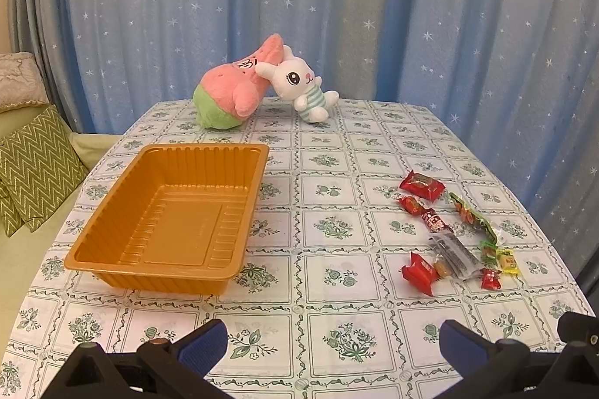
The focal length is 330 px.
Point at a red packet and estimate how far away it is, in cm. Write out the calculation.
Position in the image: (419, 184)
Endpoints: (405, 178), (440, 193)
Apparent size = √((440 − 405)² + (193 − 178)²) = 38 px
Physical size ≈ 6.4 cm
Distance = focal length × physical size / apparent size = 330 × 6.4 / 38 = 55.6 cm
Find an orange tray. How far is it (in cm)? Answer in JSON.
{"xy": [172, 226], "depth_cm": 42.0}
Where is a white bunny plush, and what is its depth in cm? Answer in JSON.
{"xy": [293, 80], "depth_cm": 61.5}
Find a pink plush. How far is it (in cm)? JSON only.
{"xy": [230, 92], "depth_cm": 57.1}
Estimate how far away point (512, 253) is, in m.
0.436
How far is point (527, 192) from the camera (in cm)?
101.8
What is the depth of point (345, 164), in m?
0.569
